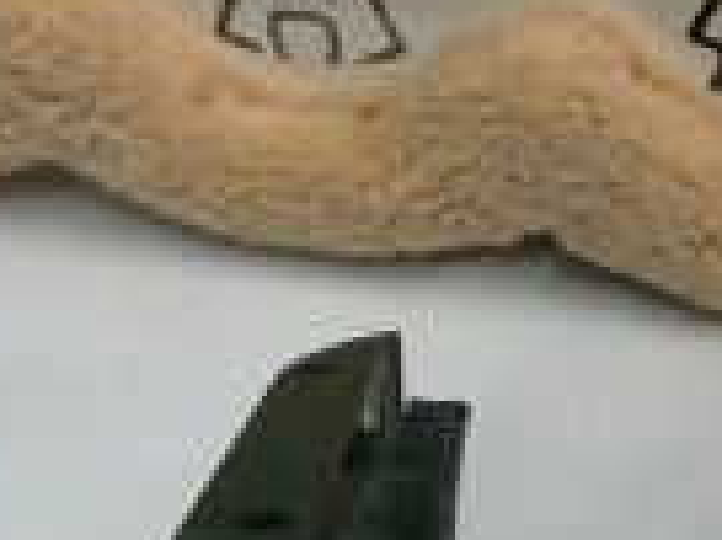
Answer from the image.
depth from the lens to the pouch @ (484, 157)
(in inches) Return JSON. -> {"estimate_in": 7.5}
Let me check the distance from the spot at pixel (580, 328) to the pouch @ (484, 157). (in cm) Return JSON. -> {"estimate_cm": 3.3}
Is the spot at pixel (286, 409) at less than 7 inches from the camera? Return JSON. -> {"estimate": true}
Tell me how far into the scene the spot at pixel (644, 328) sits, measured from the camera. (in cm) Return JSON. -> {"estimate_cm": 19.2}
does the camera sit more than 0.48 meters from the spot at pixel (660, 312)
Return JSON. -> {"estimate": false}
